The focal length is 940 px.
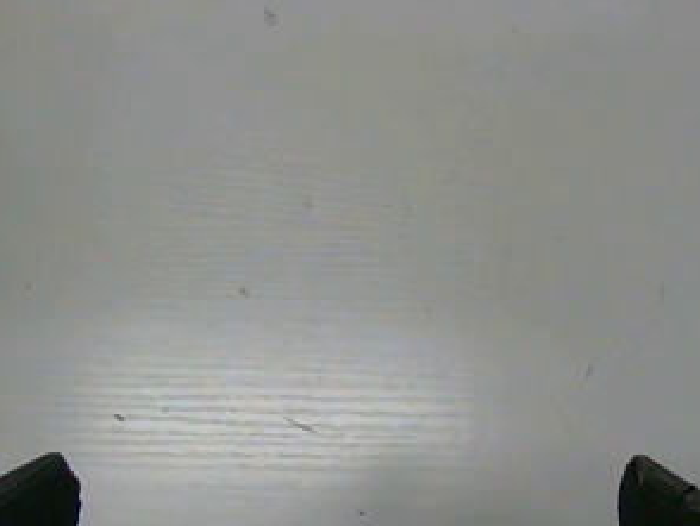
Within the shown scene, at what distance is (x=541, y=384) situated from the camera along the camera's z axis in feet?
1.191

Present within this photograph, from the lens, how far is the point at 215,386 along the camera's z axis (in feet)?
1.203

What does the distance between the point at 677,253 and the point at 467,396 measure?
0.336ft

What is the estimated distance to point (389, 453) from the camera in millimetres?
359

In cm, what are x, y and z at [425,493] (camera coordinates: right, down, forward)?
(2.9, 8.9, 35.5)

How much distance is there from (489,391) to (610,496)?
0.062 meters

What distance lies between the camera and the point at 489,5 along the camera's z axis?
15.74 inches

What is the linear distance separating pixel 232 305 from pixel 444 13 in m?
0.150

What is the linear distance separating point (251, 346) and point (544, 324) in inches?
4.57

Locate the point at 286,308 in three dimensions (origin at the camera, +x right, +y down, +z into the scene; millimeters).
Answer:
(-25, 19, 373)

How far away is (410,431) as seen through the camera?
0.360 m

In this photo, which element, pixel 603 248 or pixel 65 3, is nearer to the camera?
pixel 603 248

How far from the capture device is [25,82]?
0.398 m

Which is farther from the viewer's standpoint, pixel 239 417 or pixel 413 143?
pixel 413 143

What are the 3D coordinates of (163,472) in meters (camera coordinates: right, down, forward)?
(-0.073, 0.082, 0.360)

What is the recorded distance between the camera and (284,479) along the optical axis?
358 millimetres

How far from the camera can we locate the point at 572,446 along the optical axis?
1.172 feet

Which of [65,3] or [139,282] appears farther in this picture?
[65,3]

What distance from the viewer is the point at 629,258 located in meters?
0.374

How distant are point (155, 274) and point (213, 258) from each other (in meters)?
0.024

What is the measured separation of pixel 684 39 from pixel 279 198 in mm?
180
